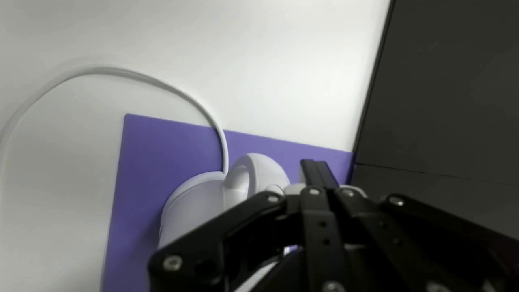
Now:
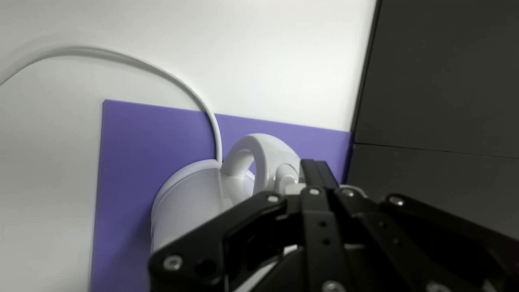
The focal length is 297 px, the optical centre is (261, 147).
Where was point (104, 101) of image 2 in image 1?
[126, 115]
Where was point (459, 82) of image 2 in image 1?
[465, 107]
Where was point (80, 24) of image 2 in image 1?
[107, 47]
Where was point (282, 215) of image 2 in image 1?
on the gripper
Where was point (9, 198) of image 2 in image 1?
[38, 197]
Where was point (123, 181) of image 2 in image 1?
[137, 187]
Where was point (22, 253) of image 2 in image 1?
[46, 246]
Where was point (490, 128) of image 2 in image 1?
[496, 153]
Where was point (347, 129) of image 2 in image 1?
[349, 150]
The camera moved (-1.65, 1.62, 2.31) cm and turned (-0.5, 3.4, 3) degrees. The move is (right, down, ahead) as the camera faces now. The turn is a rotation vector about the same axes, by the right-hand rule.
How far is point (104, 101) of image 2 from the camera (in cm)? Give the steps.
Same point in image 1: (126, 115)
Lens distortion: small
Without the rotation = (126, 115) rotated by (0.5, -3.4, -3) degrees = (102, 119)
Parallax in y = 119 - 101 = 18 px
Pixels from centre = 119 - 147 = -28 px
Depth = (focal length · move down - pixels from centre · move ahead) / parallax = (297 · 1.62 - (-28) · 2.31) / 18 = (481.14 - (-64.68)) / 18 = 545.82 / 18 = 30.3 cm
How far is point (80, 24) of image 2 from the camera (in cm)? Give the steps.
Same point in image 1: (107, 47)
Lens distortion: small
Without the rotation = (107, 47) rotated by (0.5, -3.4, -3) degrees = (78, 50)
Parallax in y = 50 - 24 = 26 px
Pixels from centre = 50 - 147 = -97 px
Depth = (focal length · move down - pixels from centre · move ahead) / parallax = (297 · 1.62 - (-97) · 2.31) / 26 = (481.14 - (-224.07)) / 26 = 705.21 / 26 = 27.1 cm
